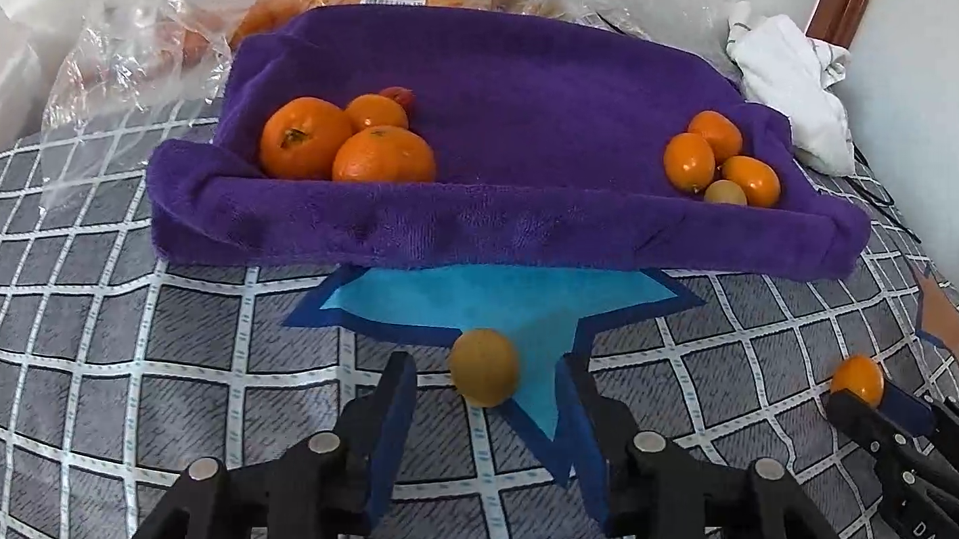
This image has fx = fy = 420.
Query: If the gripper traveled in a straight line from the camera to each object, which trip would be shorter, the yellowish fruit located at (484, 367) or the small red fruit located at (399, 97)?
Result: The yellowish fruit
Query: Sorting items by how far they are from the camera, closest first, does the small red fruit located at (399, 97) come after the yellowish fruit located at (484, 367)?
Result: Yes
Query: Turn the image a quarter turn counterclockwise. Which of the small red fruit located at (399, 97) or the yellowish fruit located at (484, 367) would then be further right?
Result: The yellowish fruit
